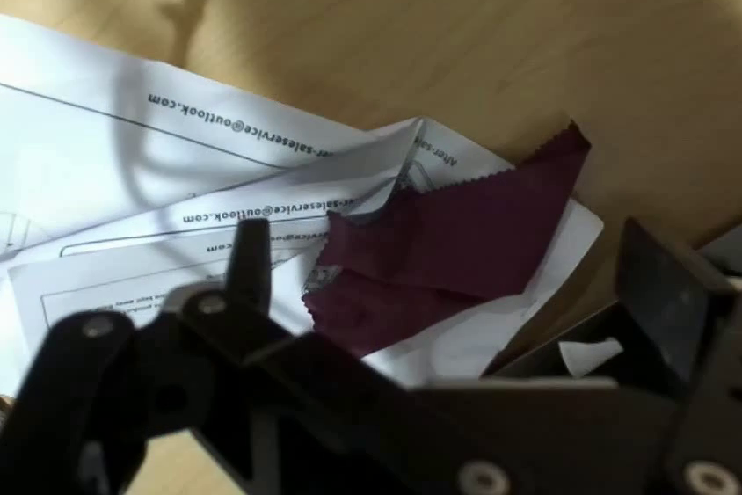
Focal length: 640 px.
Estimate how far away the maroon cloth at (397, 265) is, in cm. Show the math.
Real size ≈ 13.1 cm
Endpoints: (303, 300), (565, 203)
Size in the image = √((565 - 303)² + (300 - 203)²) = 279 px
Depth = focal length × real size / size in the image = 640 × 13.1 / 279 = 30.1 cm
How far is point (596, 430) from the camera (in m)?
0.088
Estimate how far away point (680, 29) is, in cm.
27.8
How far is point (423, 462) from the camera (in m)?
0.072
